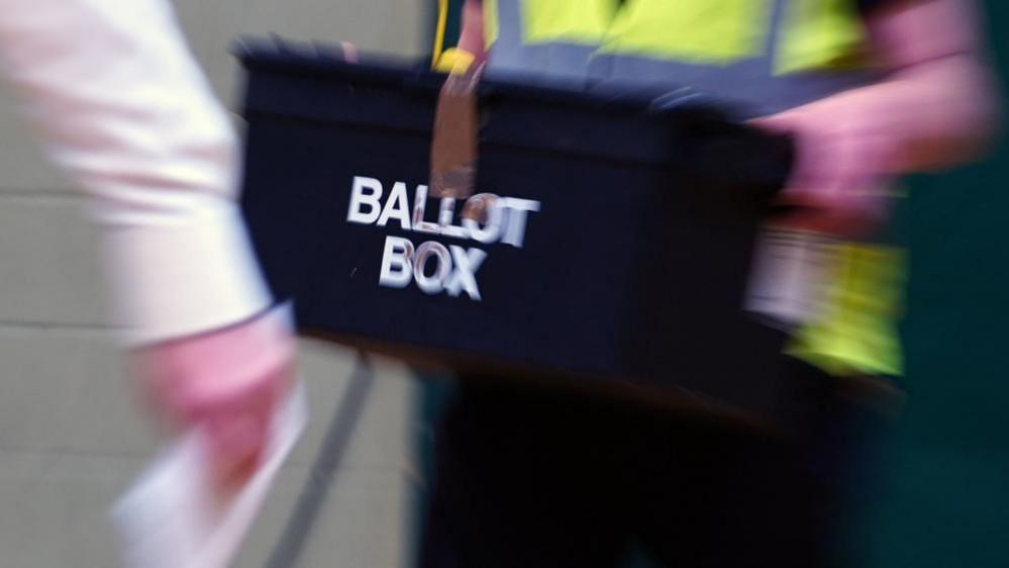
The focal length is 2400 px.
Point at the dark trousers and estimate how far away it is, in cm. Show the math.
Location: (635, 482)
Edges: (435, 482), (863, 482)
Size in pixels = 863 - 435 = 428 px
Physical size ≈ 38.5 cm
Depth = focal length × physical size / size in pixels = 2400 × 38.5 / 428 = 215.9 cm
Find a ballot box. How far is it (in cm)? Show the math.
Location: (532, 230)
Edges: (245, 162), (779, 336)
Size in pixels = √((779 - 245)² + (336 - 162)²) = 562 px
Physical size ≈ 45.4 cm
Depth = focal length × physical size / size in pixels = 2400 × 45.4 / 562 = 193.9 cm
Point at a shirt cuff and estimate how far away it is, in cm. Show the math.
Location: (183, 277)
Edges: (112, 291), (256, 263)
Size in pixels = √((256 - 112)² + (291 - 263)²) = 147 px
Physical size ≈ 10.0 cm
Depth = focal length × physical size / size in pixels = 2400 × 10.0 / 147 = 163.3 cm
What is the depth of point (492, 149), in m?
1.94
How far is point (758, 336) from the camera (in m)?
1.99
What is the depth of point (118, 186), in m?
1.65
